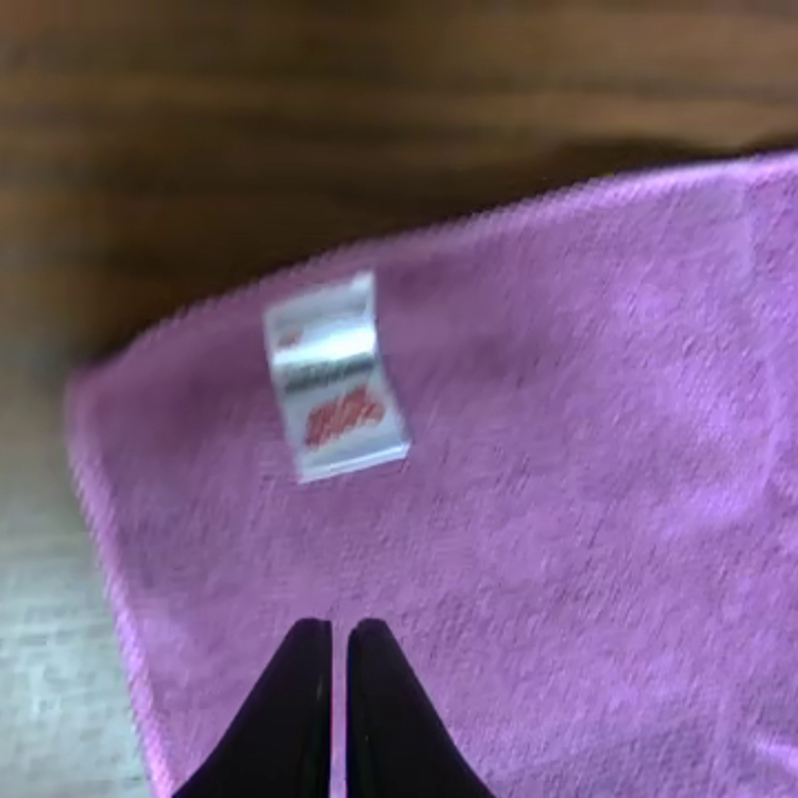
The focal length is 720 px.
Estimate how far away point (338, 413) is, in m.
0.140
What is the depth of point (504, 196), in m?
0.144
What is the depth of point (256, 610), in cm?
14.2
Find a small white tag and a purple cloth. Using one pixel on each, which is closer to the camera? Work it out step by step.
Small white tag: pixel (342, 420), depth ≈ 14.0 cm
Purple cloth: pixel (681, 553), depth ≈ 16.1 cm
Comparison: 14.0 < 16.1
Closer: small white tag
